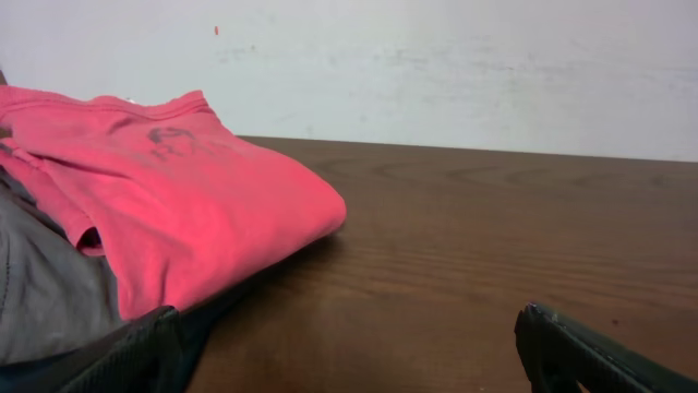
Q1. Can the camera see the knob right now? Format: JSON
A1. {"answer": false}

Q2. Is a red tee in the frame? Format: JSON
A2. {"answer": true}

